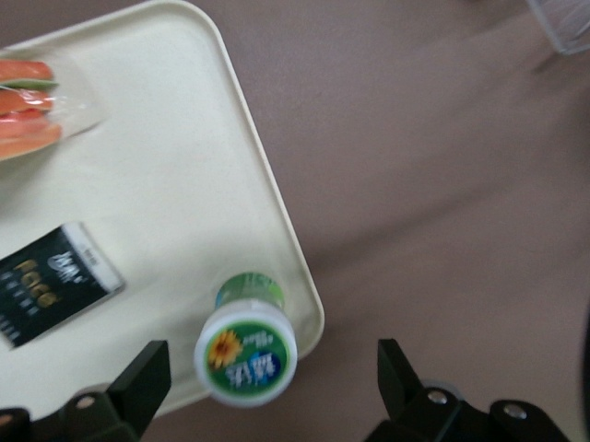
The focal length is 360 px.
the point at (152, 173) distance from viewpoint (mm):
249
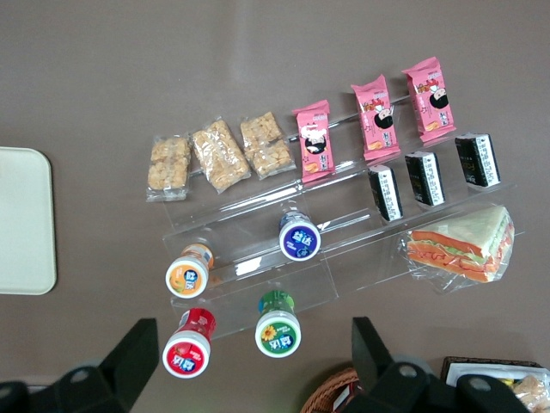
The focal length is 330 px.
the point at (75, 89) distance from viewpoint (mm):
561
